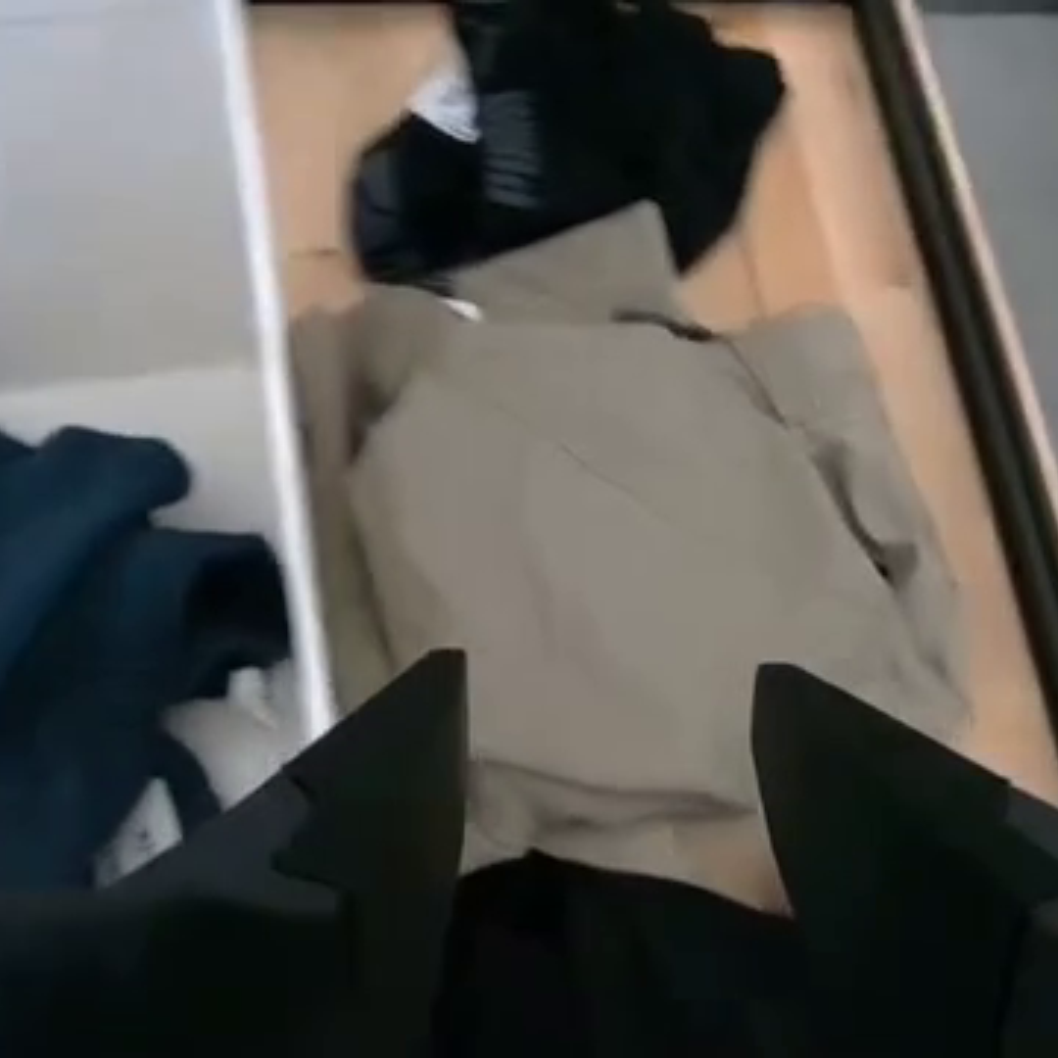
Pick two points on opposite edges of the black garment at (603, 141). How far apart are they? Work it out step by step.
Real span: about 21.2 cm
Edge pixels: (374, 141), (756, 141)
Span in the image = 756 - 374 = 382 px
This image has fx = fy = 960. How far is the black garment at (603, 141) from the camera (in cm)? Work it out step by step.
Distance from the camera = focal length * real span / span in the image = 960 * 21.2 / 382 = 53.3 cm
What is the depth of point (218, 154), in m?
0.342
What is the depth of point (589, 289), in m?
0.467
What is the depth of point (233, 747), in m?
0.396
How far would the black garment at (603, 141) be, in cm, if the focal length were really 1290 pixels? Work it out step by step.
Distance from the camera = focal length * real span / span in the image = 1290 * 21.2 / 382 = 71.6 cm
